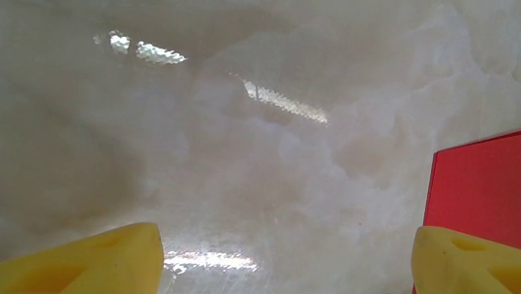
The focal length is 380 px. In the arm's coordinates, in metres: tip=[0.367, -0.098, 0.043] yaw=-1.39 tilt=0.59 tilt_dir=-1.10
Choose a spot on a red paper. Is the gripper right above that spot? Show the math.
Red paper: at (486, 183)
Spot straight below the gripper: (236, 191)
Offset right in the picture ≈ 0.133 m
Offset up in the picture ≈ -0.033 m (as if seen from straight overhead; perspective puts the point's pixel above the landing spot)
Picture right, in the arm's axes = (cos(yaw), sin(yaw)) = (cos(-1.39), sin(-1.39)) = (0.180, -0.984)
Picture up, in the arm's axes = (-sin(yaw), cos(yaw)) = (0.984, 0.180)
Move = offset right * picture right + offset up * picture up = 0.133 * (0.180, -0.984) + (-0.033) * (0.984, 0.180) = (-0.009, -0.137) m
Goal = tip + move = (0.367, -0.098) + (-0.009, -0.137) = (0.358, -0.235) m
Distance to move = sqrt((-0.009)^2 + (-0.137)^2) = 0.137 m
Lined up (within 0.02 m)? 0.137 >= 0.02, so no
